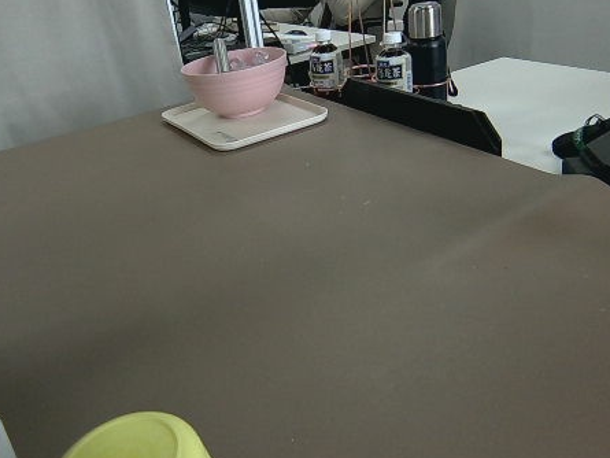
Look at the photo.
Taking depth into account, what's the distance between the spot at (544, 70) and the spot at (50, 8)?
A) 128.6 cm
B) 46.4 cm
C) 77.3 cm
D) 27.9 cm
A

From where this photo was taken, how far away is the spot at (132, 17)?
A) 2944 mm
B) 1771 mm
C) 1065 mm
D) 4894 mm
B

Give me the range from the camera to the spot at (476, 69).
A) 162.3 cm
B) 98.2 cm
A

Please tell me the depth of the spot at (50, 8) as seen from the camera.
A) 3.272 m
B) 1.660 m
B

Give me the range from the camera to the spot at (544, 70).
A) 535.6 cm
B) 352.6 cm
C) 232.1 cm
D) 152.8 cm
D

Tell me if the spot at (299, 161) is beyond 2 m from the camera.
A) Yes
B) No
B

